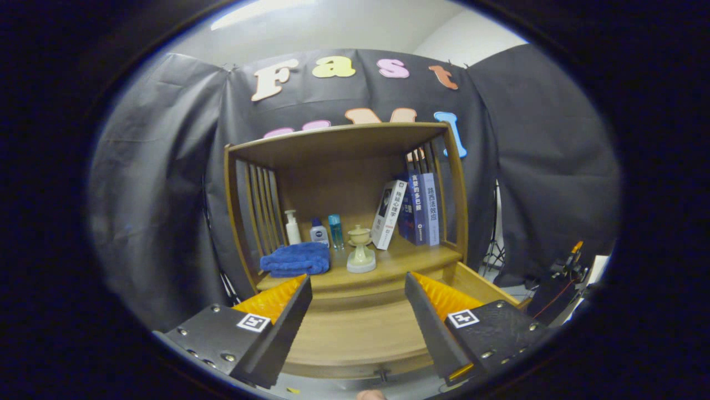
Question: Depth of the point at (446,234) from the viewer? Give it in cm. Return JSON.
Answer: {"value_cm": 49.3}

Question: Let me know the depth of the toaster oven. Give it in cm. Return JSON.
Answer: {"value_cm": null}

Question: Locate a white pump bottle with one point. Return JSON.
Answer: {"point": [292, 226]}

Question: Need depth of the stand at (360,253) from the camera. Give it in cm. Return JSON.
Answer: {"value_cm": 45.1}

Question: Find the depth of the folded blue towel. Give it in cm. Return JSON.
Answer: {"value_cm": 41.4}

